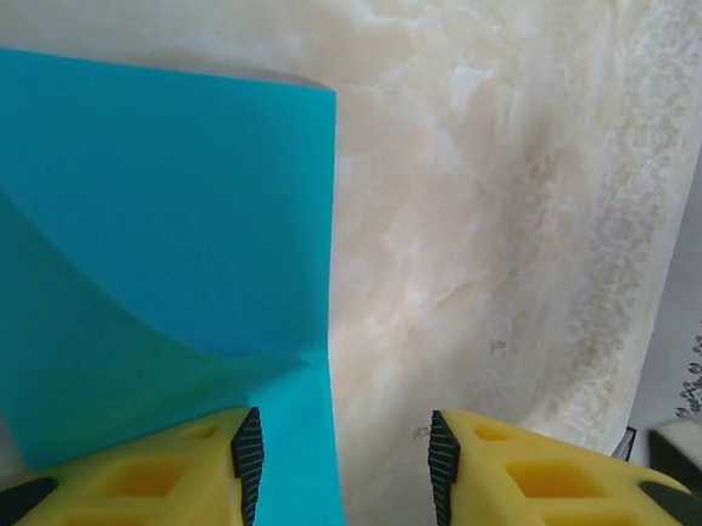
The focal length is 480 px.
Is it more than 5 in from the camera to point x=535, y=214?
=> yes
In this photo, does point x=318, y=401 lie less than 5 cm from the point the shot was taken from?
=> no
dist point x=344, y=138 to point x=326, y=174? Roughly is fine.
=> 1 cm
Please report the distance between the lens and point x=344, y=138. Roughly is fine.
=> 10 cm
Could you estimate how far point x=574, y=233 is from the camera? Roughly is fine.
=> 23 cm
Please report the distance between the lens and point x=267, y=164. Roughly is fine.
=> 8 cm
